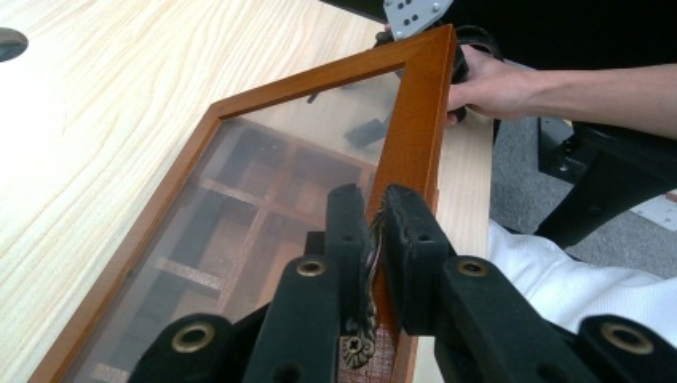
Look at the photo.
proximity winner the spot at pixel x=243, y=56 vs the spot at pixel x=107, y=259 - the spot at pixel x=107, y=259
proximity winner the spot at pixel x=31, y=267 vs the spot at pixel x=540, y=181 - the spot at pixel x=31, y=267
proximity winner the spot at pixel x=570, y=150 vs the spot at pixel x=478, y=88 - the spot at pixel x=478, y=88
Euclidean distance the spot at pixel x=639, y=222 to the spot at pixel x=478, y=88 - 125.6 cm
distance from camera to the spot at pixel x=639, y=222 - 116.7 cm
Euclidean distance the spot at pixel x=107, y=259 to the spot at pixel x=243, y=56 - 25.5 cm
